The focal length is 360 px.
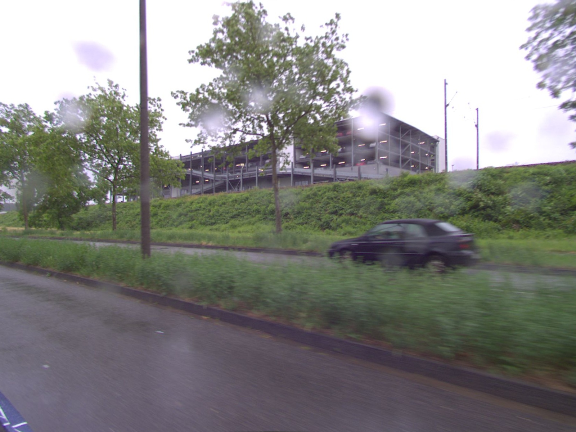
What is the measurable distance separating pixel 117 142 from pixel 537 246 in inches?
1158

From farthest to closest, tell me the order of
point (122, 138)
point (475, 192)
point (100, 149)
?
point (100, 149), point (475, 192), point (122, 138)

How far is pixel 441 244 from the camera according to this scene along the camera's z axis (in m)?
8.70

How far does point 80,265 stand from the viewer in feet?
29.7

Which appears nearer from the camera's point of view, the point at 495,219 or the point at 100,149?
the point at 495,219

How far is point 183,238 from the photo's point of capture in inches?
776

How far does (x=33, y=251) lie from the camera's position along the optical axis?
1056cm

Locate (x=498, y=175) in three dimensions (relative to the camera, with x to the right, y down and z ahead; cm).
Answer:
(1639, -311, 2858)

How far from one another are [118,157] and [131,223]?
3309cm

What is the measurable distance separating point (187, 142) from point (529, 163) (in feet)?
89.1

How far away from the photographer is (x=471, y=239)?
835 cm

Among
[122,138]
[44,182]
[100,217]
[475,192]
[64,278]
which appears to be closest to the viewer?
[64,278]

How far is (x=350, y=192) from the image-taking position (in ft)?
117

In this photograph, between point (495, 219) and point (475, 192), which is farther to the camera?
point (475, 192)

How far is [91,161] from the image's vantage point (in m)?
26.3

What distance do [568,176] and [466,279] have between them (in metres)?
22.6

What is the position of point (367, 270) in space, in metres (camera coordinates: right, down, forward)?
(2.84, 1.90, 13.04)

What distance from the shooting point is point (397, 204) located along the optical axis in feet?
99.0

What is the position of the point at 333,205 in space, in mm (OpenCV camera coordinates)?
(4367, -988, 34382)

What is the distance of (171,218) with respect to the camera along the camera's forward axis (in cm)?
5219

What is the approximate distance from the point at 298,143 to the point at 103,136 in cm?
1611

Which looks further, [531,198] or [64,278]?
[531,198]

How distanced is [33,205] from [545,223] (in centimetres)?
7437
